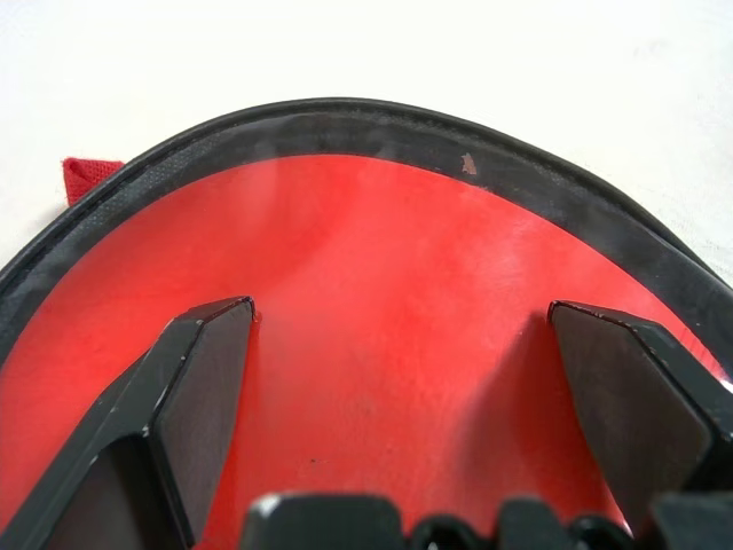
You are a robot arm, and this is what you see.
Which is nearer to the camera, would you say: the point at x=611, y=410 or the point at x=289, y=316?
point at x=611, y=410

